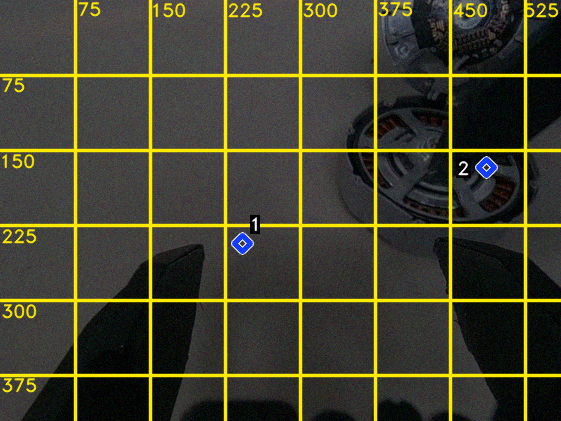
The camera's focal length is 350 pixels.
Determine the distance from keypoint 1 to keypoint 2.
12.3 centimetres.
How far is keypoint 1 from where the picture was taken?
16.1 centimetres.
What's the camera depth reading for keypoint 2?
16.6 centimetres.
